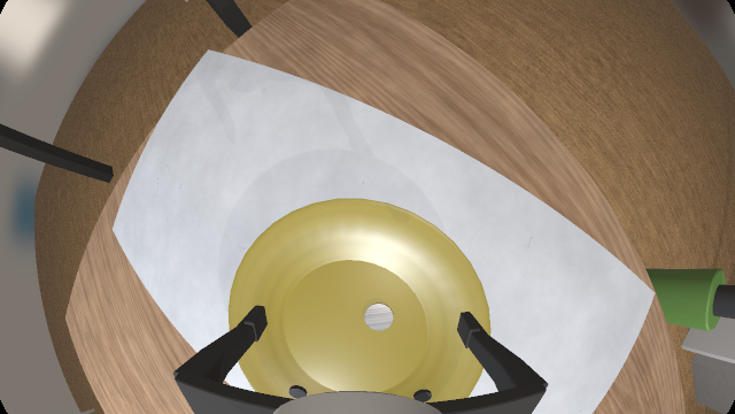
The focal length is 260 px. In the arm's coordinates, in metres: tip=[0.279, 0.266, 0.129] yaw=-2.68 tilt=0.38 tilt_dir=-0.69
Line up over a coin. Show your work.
Coin: at (378, 316)
Going straight down, the gripper lands at: (375, 301)
Gap right in the picture ~ 0.002 m
Gap up in the picture ~ -0.011 m
Picture right, in the arm's axes = (cos(yaw), sin(yaw)) = (cos(-2.68), sin(-2.68)) = (-0.895, -0.445)
Picture up, in the arm's axes = (-sin(yaw), cos(yaw)) = (0.445, -0.895)
Move = gap right * picture right + gap up * picture up = 0.002 * (-0.895, -0.445) + (-0.011) * (0.445, -0.895) = (-0.007, 0.009) m
Goal = tip + move = (0.279, 0.266) + (-0.007, 0.009) = (0.272, 0.275) m
Distance to move = sqrt((-0.007)**2 + 0.009**2) = 0.011 m
Lined up to begin with (within 0.02 m)? 0.011 < 0.02, so yes
